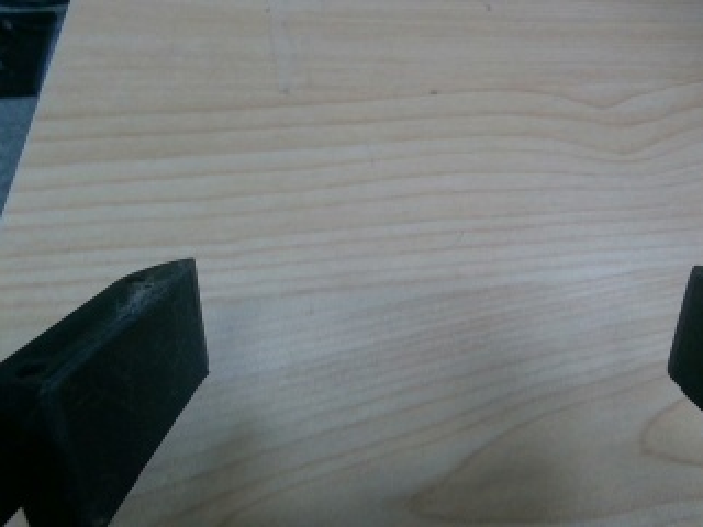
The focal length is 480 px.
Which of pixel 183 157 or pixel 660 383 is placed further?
pixel 183 157

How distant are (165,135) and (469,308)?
0.371 feet

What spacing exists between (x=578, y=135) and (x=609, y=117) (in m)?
0.02

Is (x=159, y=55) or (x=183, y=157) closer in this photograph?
(x=183, y=157)

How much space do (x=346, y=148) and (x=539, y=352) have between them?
0.09 metres

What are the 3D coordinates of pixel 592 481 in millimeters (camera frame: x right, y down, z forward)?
(55, 50, 105)

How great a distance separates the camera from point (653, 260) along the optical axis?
138mm

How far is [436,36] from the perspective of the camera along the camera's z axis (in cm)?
19.9

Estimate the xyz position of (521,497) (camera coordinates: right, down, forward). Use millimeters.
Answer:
(38, 52, 103)

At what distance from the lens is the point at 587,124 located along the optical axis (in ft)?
0.56

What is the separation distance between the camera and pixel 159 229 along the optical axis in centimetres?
14.2

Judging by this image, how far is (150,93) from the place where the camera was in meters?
0.17

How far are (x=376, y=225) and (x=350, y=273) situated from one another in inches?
0.74

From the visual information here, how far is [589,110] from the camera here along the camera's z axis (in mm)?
176

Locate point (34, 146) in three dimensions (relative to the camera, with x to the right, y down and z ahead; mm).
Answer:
(-100, -37, 159)

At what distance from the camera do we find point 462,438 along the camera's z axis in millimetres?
110

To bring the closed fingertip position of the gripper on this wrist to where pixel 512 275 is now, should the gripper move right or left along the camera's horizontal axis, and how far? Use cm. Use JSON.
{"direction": "right", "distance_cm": 2.7}

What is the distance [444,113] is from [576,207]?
0.192ft

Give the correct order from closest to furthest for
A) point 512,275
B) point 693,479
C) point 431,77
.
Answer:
point 693,479
point 512,275
point 431,77

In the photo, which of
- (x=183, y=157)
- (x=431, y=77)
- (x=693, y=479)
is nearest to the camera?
(x=693, y=479)

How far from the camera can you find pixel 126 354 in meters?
0.07

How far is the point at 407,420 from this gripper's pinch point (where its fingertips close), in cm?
3.0

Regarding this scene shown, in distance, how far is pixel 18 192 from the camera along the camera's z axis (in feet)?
0.49

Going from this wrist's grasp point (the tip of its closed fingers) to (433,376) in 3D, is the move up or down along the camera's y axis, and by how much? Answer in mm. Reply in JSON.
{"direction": "down", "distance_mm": 21}

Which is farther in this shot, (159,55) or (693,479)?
(159,55)

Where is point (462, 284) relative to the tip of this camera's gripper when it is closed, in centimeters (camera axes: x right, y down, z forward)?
(1.2, -0.2, 2.1)
